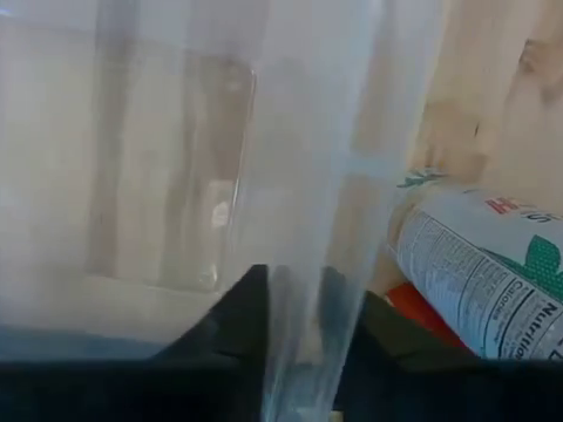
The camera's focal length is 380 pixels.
Which of the surface at (x=360, y=196) and the surface at (x=252, y=29) is the camera farther from?
Answer:
The farther one is the surface at (x=360, y=196).
What's the z-distance of the surface at (x=1, y=327) from the camera?
Answer:
Somewhere near 22.9 centimetres.
Find the depth of the surface at (x=38, y=283).
Answer:
Somewhere near 22.3 centimetres.
distance the surface at (x=360, y=196) and the surface at (x=42, y=239)
Answer:
roughly 18.9 centimetres
If I drew a straight line from the surface at (x=377, y=192) to the surface at (x=252, y=29), how long would it be?
Answer:
Roughly 11.2 centimetres.
